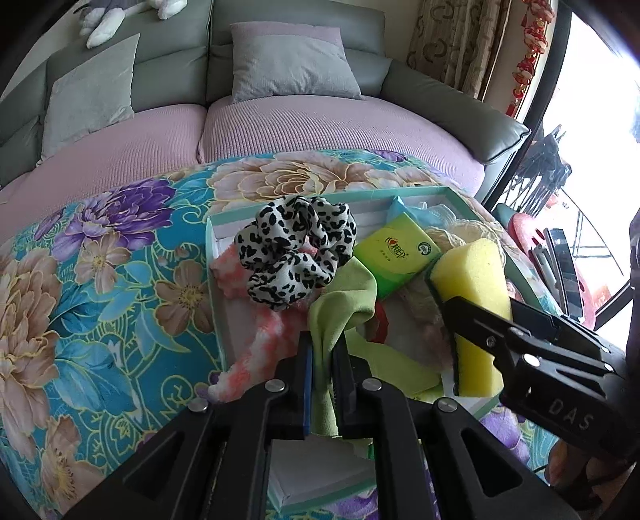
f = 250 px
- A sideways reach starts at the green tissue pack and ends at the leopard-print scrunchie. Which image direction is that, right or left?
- left
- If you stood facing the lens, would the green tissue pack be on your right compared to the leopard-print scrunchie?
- no
